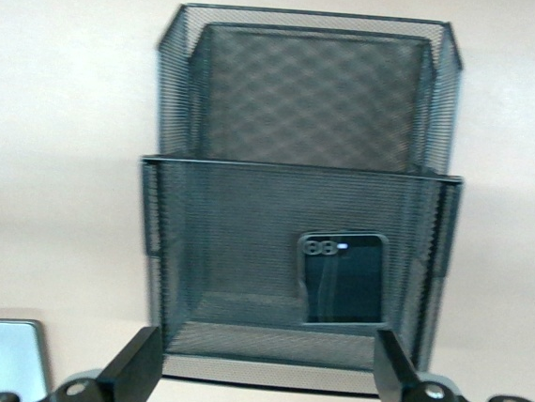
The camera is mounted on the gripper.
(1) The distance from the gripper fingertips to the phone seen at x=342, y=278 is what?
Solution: 5.9 inches
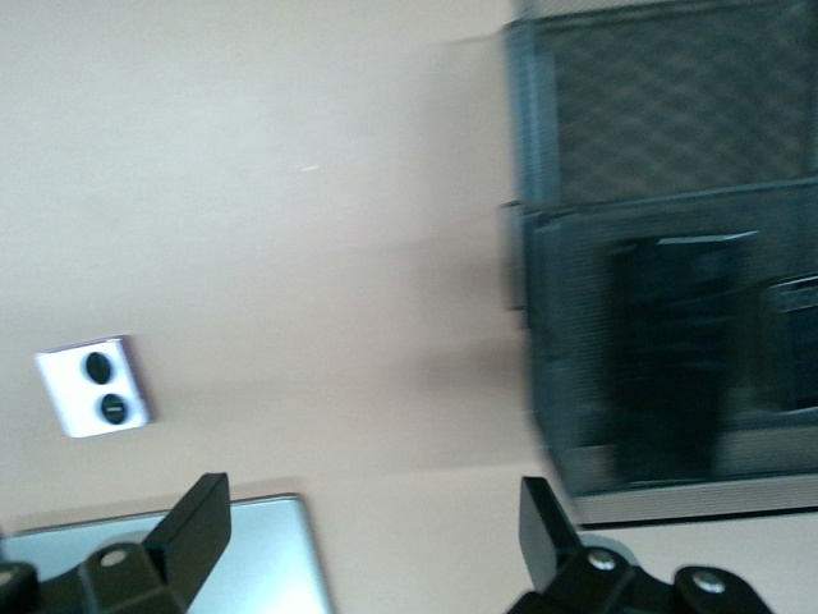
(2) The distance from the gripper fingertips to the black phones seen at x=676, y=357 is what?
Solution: 8.8 inches
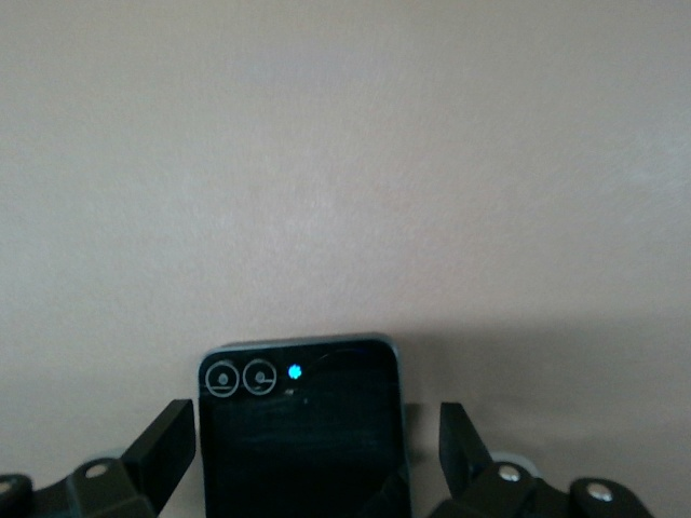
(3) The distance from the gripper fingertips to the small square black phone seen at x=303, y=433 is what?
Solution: 1.0 inches
